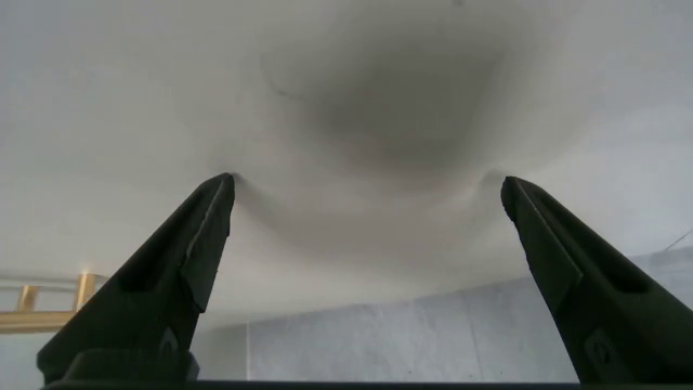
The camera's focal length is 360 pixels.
[request] How far away from the viewer does the spot at <447, 335> sit?
[reply] 25.4 inches
[request] How distant is the spot at <462, 353> from the spot at <519, 351>?
[reply] 3.7 inches
[request] distance from camera to the spot at <442, 359>?
[reply] 25.2 inches
[request] How far from the camera would you say the spot at <519, 351> is?
[reply] 22.7 inches
[request] quick q: the spot at <462, 353> under 19 inches from the cam?
[reply] no
[request] Tell me if the spot at <484, 297> is nearer to the camera than 11 inches.
[reply] no
[request] Tell me the distance from the viewpoint to the spot at <489, 307>.
[reply] 24.4 inches
